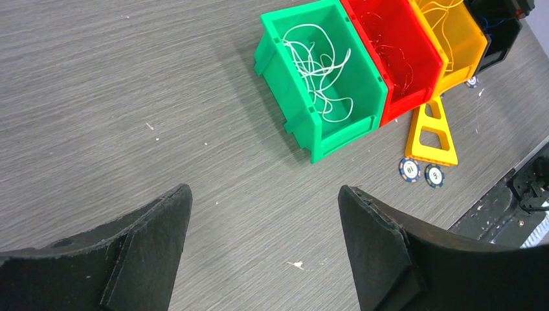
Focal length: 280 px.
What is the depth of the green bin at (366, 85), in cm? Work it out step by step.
Physical size ≈ 13.0 cm
Edge pixels: (274, 96), (364, 47)
Size in pixels = √((364 - 274)² + (96 - 47)²) = 102 px
Distance from the camera = focal length × physical size / size in pixels = 280 × 13.0 / 102 = 35.7 cm
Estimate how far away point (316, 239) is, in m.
0.36
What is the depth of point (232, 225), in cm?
33.3
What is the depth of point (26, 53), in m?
0.30
